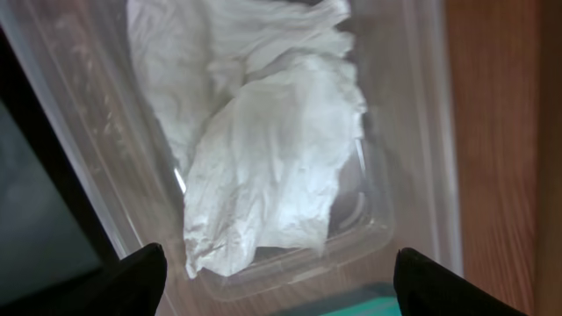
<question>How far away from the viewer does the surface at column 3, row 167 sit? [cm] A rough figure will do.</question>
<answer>22 cm</answer>
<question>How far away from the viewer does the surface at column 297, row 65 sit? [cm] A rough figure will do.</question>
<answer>19 cm</answer>
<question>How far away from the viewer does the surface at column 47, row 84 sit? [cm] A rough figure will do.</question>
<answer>21 cm</answer>
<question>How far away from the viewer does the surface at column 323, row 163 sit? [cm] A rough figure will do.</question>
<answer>22 cm</answer>
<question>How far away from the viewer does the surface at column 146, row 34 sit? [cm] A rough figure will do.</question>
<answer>20 cm</answer>
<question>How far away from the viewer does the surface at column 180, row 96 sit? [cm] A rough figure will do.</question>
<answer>21 cm</answer>
